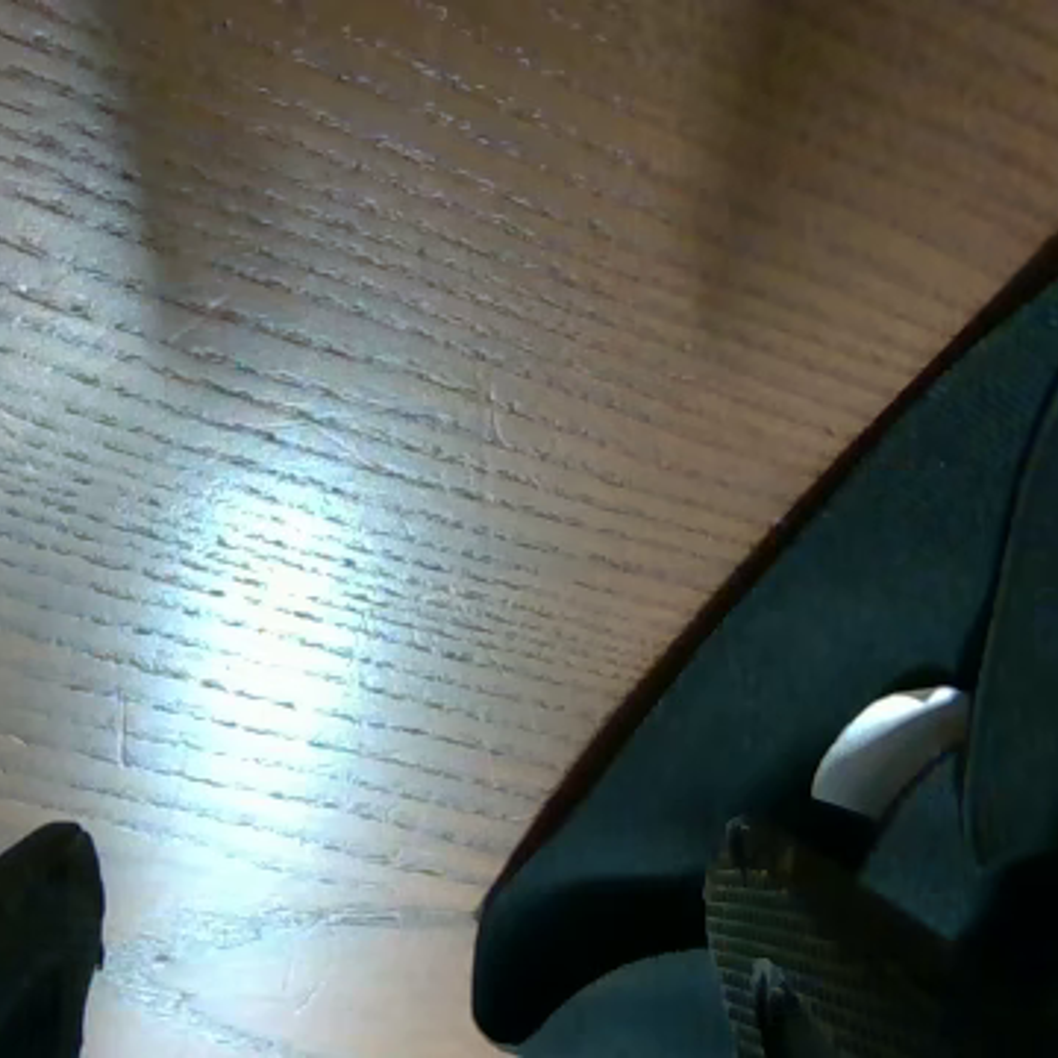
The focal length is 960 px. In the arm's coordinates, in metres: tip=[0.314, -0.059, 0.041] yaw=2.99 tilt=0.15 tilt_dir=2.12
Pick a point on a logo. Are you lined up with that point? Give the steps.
Logo: pixel (891, 745)
Where the gripper would land: (366, 561)
Gap right in the image ~ 0.090 m
Gap up in the image ~ -0.039 m
Image right, in the arm's axes = (cos(yaw), sin(yaw)) = (cos(2.99), sin(2.99)) = (-0.989, 0.151)
Image up, in the arm's axes = (-sin(yaw), cos(yaw)) = (-0.151, -0.989)
Move = gap right * image right + gap up * image up = 0.090 * (-0.989, 0.151) + (-0.039) * (-0.151, -0.989) = (-0.083, 0.052) m
New position = tip + move = (0.314, -0.059) + (-0.083, 0.052) = (0.231, -0.007) m
Distance to move = sqrt((-0.083)**2 + 0.052**2) = 0.098 m
Lined up (within 0.02 m)? 0.098 >= 0.02, so no
